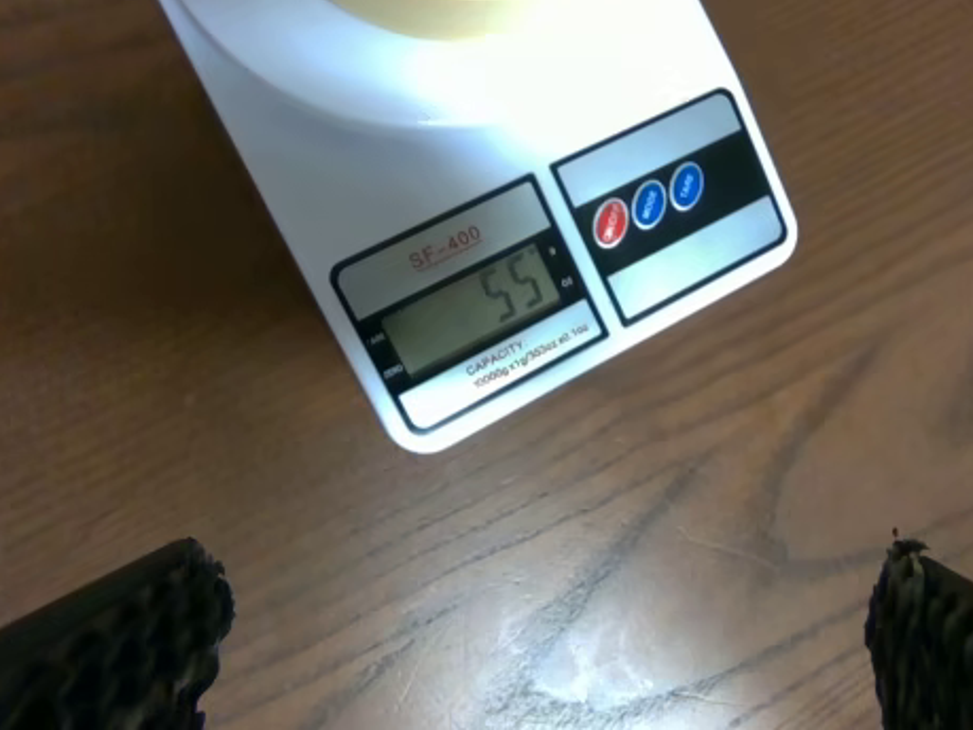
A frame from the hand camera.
Relative to the jaws, the side-to-side position of the display at (480, 306) is 2.3 centimetres to the left.
To point right at the pale yellow bowl at (414, 9), I need to shift 3.2 centimetres to the left and 7.3 centimetres up.
To bring the fingertips to the scale at (518, 179), the gripper must move 1.2 centimetres to the left, 2.7 centimetres up and 13.8 centimetres forward.
The approach-axis offset between the TCP and the display at (480, 306) is 12.0 centimetres.
Measured along the approach axis, the fingertips are short of the pale yellow bowl at (414, 9) by 10.0 centimetres.
